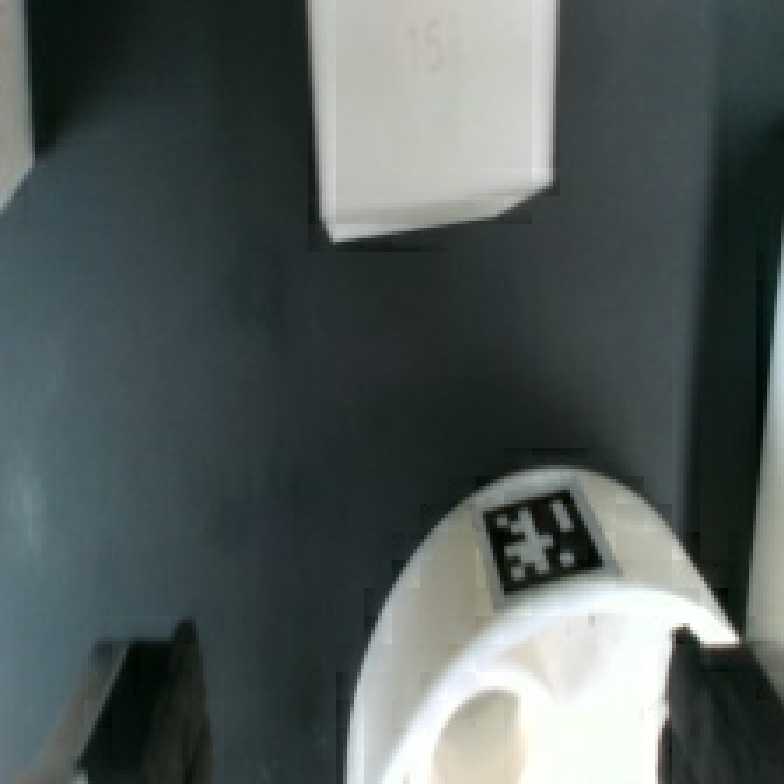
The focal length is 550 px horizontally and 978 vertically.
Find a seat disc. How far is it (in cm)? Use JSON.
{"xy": [526, 614], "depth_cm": 10.5}
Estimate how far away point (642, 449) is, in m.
0.135
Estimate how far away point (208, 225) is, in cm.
11.6
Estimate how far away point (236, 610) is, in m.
0.133
